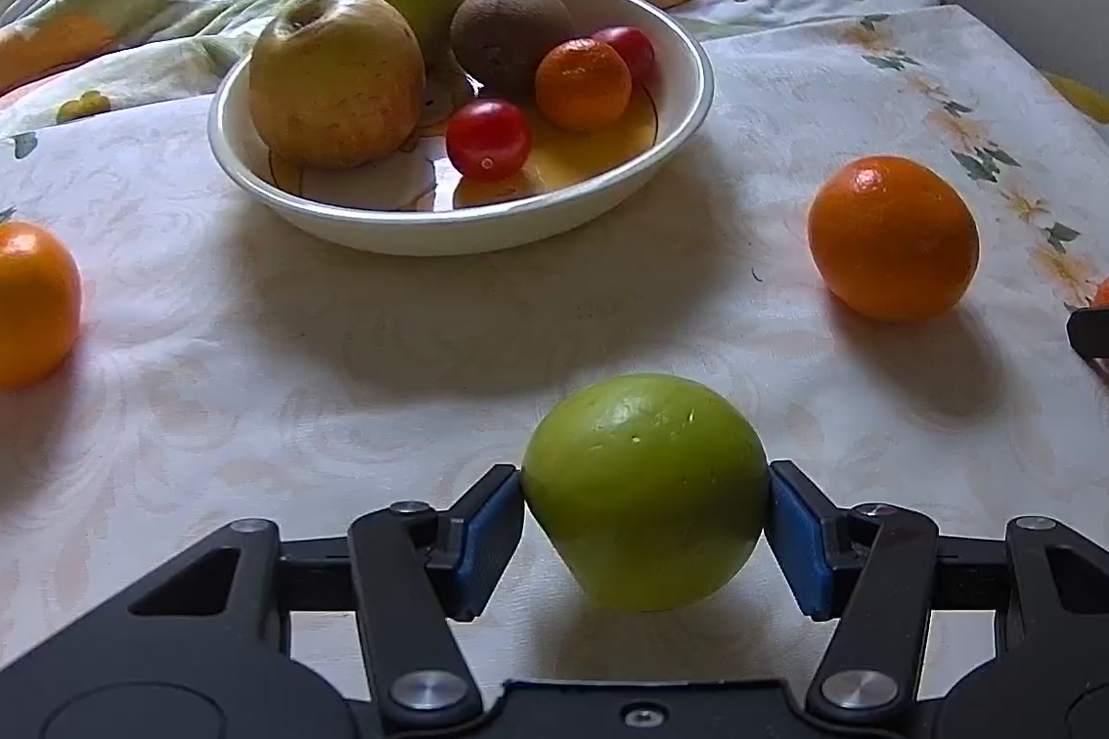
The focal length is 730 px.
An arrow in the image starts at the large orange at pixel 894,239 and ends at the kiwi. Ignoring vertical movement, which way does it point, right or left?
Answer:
Left
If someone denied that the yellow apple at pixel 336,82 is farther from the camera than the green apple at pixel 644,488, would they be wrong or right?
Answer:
Wrong
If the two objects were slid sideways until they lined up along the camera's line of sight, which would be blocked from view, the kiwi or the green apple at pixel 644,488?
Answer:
The kiwi
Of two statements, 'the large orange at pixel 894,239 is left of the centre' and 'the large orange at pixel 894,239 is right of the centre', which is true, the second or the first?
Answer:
The second
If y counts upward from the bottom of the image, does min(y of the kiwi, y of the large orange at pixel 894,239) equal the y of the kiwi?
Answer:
No
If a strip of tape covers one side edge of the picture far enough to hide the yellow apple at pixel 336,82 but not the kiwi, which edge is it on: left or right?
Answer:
Left
